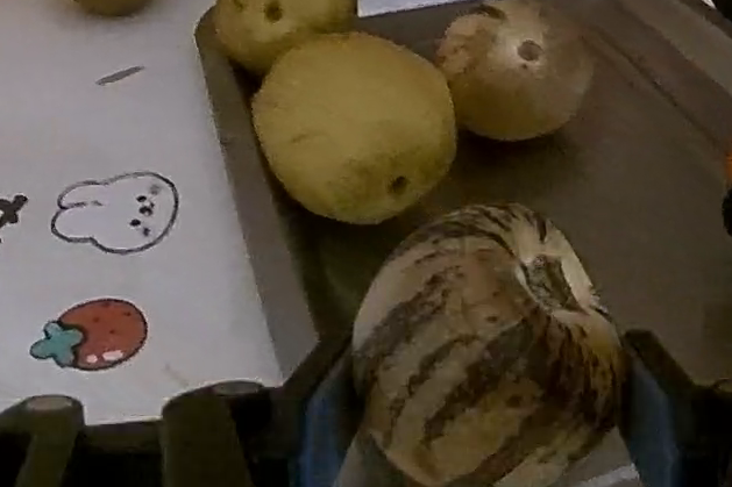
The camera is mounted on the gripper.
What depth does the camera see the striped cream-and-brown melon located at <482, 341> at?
Somewhere near 4.8 in.
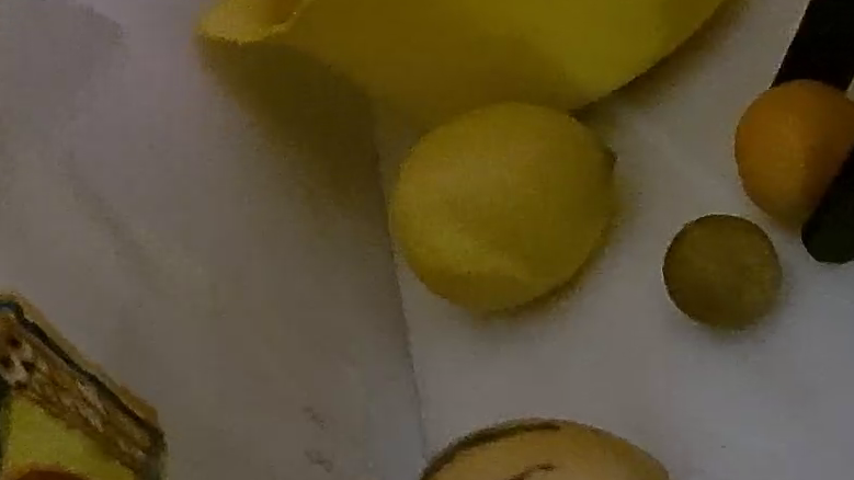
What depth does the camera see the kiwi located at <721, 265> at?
Somewhere near 7.0 in.
